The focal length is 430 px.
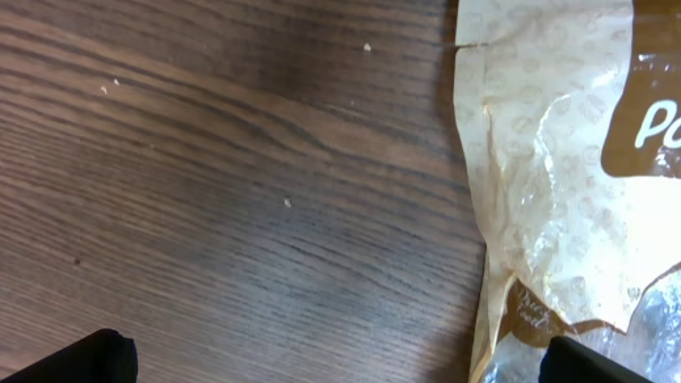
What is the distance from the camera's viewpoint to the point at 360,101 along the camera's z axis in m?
0.148

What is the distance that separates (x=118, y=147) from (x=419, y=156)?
11.5 cm

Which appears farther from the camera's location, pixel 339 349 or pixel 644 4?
pixel 339 349

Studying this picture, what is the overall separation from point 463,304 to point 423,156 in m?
0.063

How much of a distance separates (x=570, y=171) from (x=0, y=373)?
28.4cm

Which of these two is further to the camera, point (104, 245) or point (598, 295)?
point (104, 245)

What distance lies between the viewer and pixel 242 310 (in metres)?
0.183

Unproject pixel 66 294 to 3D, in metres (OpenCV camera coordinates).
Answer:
(-0.128, 0.048, 0.194)

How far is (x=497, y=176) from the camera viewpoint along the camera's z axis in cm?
13.4

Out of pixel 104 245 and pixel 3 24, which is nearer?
pixel 3 24

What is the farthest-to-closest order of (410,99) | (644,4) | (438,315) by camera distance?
(438,315) > (410,99) > (644,4)

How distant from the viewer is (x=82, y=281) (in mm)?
190

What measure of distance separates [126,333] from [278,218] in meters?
0.101

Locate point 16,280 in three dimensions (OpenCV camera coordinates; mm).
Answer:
(-153, 42, 195)

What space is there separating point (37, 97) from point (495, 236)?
17.9cm

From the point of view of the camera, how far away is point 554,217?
0.124m

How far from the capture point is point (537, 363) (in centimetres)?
14.6

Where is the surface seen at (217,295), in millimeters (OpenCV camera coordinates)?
(-54, 45, 183)

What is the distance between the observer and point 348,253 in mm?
168

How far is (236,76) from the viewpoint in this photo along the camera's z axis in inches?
5.91

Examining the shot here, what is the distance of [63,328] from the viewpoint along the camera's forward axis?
7.94 inches

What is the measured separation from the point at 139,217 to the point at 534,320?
0.155 meters

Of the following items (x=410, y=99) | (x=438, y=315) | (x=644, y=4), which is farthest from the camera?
(x=438, y=315)
